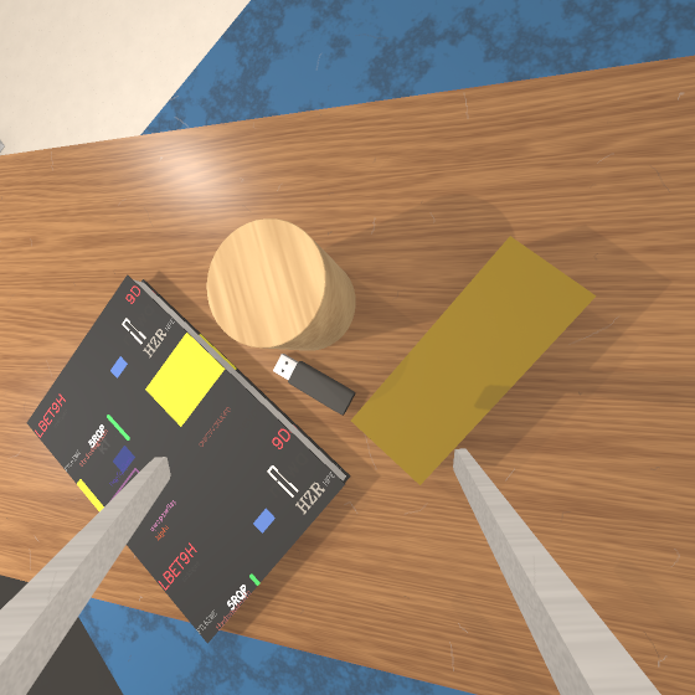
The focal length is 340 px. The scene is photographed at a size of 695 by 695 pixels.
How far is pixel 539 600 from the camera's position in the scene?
6.7 centimetres

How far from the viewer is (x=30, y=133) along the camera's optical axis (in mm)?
1274

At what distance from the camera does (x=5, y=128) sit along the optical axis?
1.305 meters

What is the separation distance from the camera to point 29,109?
1279 mm

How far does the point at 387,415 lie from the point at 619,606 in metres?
0.147

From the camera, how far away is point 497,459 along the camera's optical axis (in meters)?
0.182

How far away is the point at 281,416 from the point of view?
0.681ft

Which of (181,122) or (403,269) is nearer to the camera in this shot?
(403,269)

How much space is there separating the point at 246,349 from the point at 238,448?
6.1 cm

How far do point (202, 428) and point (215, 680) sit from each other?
0.163m

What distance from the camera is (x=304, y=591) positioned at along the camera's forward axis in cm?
20.5

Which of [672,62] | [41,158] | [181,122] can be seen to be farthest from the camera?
[41,158]

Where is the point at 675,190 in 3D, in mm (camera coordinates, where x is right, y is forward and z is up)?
(161, 167, 77)

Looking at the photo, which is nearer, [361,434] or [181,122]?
[361,434]

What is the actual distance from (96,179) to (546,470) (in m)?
0.353

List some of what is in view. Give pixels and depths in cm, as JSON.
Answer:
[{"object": "plug", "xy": [315, 384], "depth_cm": 19.9}, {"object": "cylinder", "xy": [278, 288], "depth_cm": 14.9}, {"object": "block", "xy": [470, 358], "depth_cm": 16.1}, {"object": "book", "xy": [207, 441], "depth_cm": 20.7}]

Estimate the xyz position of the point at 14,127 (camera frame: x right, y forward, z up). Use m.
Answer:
(-1.268, 1.295, 0.838)

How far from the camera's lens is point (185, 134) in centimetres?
23.4
